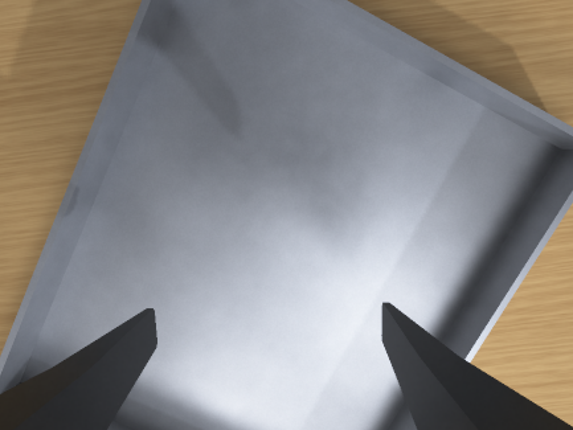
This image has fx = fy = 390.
the tray located at (287, 218) range from camera = 19.6 centimeters
the surface at (526, 328) range from camera = 20.8 centimeters
the surface at (545, 334) range from camera = 20.8 centimeters
the surface at (402, 81) range from camera = 18.2 centimeters
the surface at (274, 196) range from camera = 19.4 centimeters
the surface at (154, 86) range from camera = 18.6 centimeters
the surface at (84, 155) z-depth = 16.9 centimeters
